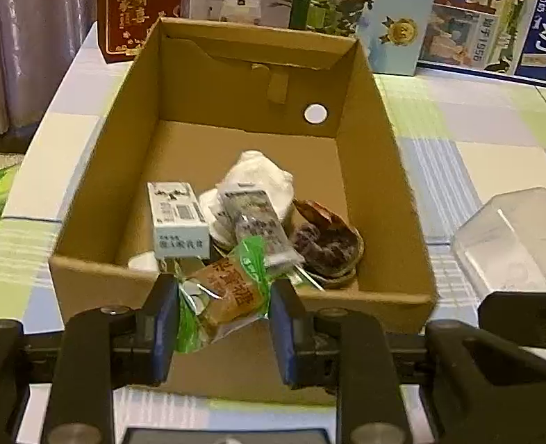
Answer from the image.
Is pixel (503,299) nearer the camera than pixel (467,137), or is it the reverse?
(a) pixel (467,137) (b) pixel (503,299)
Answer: (b) pixel (503,299)
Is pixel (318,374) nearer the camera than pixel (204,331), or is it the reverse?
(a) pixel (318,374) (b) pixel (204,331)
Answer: (a) pixel (318,374)
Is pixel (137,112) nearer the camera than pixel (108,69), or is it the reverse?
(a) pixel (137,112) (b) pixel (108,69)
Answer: (a) pixel (137,112)
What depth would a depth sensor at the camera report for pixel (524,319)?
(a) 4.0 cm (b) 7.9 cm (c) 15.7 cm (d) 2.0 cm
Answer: (c) 15.7 cm
